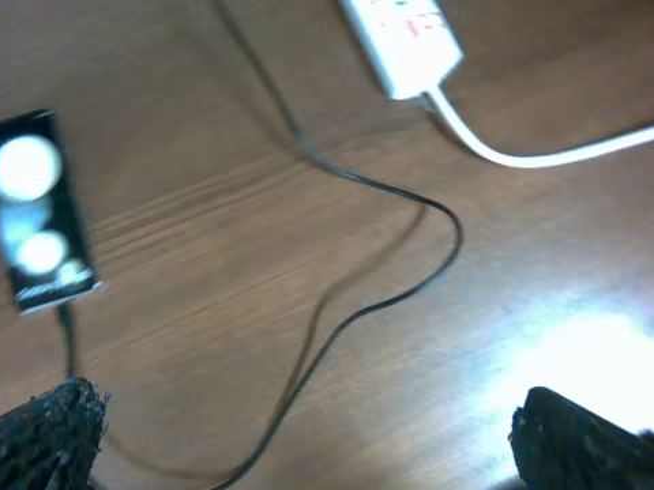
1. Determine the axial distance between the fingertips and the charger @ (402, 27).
~13.4 inches
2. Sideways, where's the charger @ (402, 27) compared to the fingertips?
Right: 2.9 inches
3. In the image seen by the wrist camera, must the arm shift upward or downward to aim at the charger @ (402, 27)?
Up
